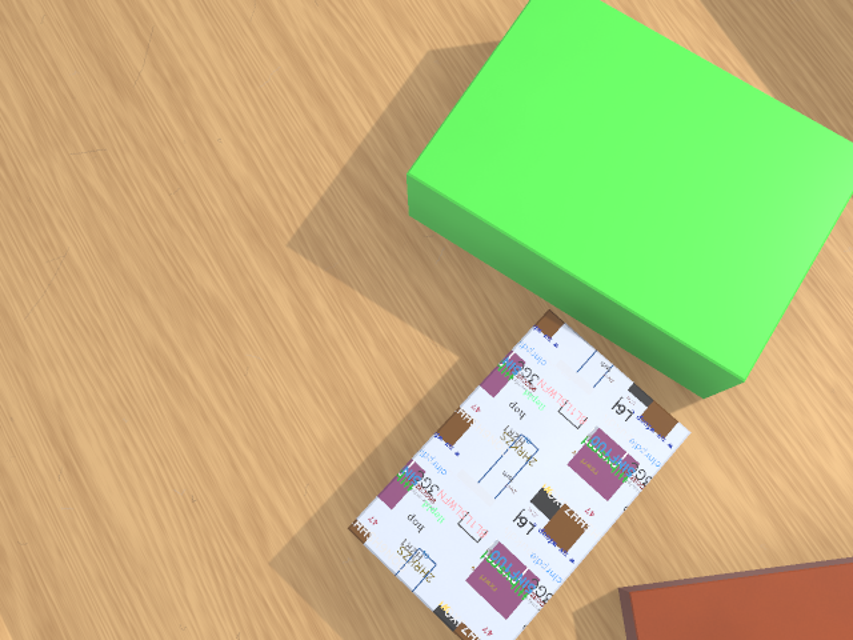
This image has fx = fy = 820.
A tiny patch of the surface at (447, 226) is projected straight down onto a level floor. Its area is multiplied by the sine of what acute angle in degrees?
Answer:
0°
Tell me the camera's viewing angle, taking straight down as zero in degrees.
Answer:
13°
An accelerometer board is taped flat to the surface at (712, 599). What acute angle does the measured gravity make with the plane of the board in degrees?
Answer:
90°
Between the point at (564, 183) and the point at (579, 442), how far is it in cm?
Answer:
9.8cm
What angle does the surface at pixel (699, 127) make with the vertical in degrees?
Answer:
90°
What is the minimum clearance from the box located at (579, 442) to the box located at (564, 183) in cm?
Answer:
1.0cm
